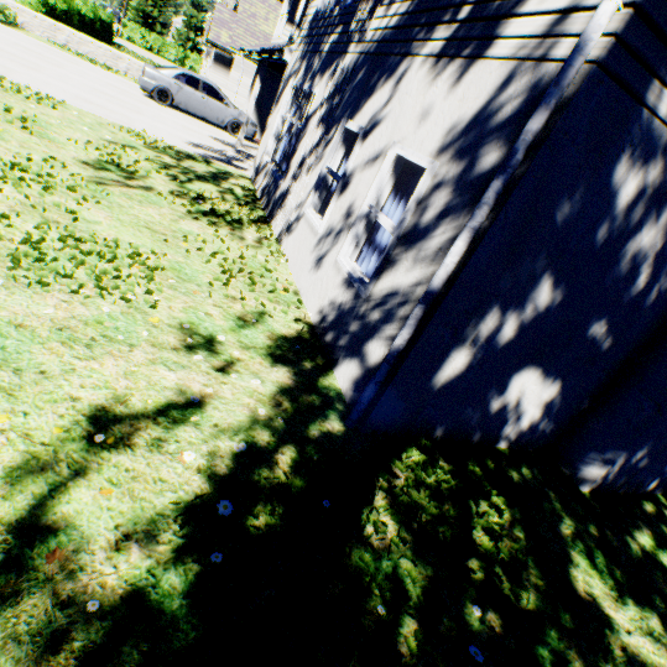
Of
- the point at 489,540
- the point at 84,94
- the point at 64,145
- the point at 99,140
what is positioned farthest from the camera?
the point at 84,94

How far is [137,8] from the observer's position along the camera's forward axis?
52794 mm

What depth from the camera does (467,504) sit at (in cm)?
385

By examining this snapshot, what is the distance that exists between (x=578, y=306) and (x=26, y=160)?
7.81m

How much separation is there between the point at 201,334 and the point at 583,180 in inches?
150

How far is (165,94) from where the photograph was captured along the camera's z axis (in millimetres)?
15430

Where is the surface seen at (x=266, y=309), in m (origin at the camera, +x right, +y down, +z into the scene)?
(-0.91, -0.33, 5.36)

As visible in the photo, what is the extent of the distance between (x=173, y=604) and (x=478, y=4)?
215 inches

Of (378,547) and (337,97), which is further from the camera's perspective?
(337,97)

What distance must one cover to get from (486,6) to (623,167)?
2050 mm

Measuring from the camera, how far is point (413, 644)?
100 inches

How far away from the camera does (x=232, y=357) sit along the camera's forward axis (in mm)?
4187

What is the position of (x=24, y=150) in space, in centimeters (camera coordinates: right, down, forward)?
(-497, -296, 621)

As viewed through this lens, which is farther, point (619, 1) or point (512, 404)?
point (512, 404)

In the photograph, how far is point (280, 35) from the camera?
44.1ft

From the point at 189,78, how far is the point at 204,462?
17503mm

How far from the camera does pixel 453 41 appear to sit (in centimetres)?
398

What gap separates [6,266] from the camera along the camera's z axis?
3.80 metres

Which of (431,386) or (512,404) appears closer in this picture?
(431,386)

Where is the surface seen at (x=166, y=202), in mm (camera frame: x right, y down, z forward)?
(-3023, -2388, 7042)

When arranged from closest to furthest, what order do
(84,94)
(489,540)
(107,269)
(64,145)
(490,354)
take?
(489,540)
(490,354)
(107,269)
(64,145)
(84,94)

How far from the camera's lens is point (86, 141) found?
25.9 ft

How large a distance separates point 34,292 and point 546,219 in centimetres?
459
